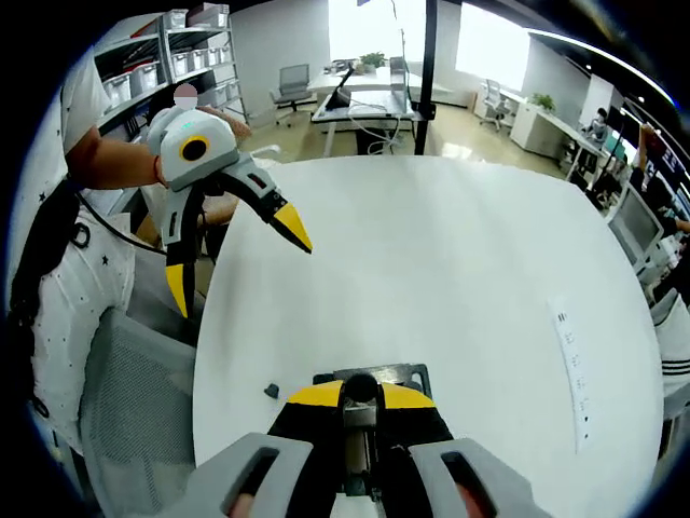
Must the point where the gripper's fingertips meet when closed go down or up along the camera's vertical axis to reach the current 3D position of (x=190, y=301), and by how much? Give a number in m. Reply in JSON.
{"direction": "up", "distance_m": 0.036}

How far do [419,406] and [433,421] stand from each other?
0.012 m

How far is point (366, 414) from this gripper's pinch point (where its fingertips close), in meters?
0.102

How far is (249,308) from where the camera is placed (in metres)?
0.308

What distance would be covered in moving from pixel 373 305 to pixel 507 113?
165.65 inches

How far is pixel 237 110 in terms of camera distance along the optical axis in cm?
204.0

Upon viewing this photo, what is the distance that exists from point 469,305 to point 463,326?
0.036 meters

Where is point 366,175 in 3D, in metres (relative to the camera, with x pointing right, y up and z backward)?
(0.026, 0.221, -0.484)

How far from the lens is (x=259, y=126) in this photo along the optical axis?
8.669 feet

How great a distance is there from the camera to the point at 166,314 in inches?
10.87

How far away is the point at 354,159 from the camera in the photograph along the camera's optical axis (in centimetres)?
53.1

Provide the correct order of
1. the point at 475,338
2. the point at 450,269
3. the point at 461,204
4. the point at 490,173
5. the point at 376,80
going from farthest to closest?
the point at 376,80 → the point at 490,173 → the point at 461,204 → the point at 450,269 → the point at 475,338

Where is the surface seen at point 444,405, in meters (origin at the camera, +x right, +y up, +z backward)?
(0.110, -0.160, -0.230)

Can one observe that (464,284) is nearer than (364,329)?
No

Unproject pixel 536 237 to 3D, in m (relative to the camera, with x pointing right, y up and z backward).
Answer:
(0.393, 0.077, -0.376)

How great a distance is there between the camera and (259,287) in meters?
0.327

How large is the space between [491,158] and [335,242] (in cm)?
267.0

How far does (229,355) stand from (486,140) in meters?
3.486

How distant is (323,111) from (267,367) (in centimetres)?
63.1

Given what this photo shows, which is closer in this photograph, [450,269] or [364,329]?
[364,329]

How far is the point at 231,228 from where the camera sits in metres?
0.403

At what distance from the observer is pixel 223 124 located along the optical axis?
0.147 metres

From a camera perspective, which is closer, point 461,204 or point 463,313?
point 463,313

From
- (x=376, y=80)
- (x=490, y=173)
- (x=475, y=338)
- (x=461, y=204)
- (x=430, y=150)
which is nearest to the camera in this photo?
(x=475, y=338)

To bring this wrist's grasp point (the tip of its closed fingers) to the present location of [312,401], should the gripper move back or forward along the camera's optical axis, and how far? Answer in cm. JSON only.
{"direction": "back", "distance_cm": 4.3}

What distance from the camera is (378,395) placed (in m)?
0.096

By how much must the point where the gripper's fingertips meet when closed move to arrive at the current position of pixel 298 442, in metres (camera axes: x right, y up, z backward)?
(-0.021, 0.011, 0.072)
